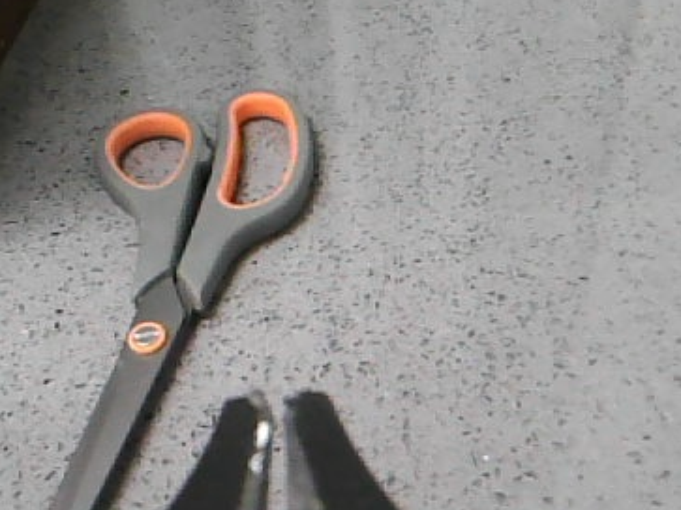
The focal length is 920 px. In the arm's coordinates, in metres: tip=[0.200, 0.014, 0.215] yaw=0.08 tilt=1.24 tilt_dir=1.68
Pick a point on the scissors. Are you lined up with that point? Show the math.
Scissors: pixel (196, 222)
Going straight down, the gripper lands: below the image
Offset right in the image ≈ -0.034 m
Offset up in the image ≈ 0.157 m
Image right, in the arm's axes = (cos(yaw), sin(yaw)) = (cos(0.08), sin(0.08)) = (0.997, 0.080)
Image up, in the arm's axes = (-sin(yaw), cos(yaw)) = (-0.080, 0.997)
Move = offset right * image right + offset up * image up = -0.034 * (0.997, 0.080) + 0.157 * (-0.080, 0.997) = (-0.046, 0.154) m
New position = tip + move = (0.200, 0.014) + (-0.046, 0.154) = (0.154, 0.168) m
Distance to move = sqrt((-0.046)^2 + 0.154^2) = 0.161 m
Lined up (within 0.02 m)? 0.161 >= 0.02, so no
